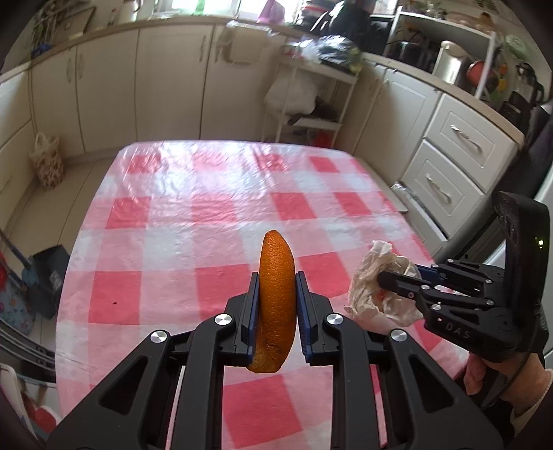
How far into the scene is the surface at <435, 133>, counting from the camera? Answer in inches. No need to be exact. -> 23 inches
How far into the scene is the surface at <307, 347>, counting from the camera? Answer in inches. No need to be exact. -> 3 inches
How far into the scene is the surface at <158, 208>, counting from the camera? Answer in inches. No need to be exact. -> 9 inches
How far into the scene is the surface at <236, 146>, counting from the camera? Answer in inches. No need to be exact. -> 15 inches
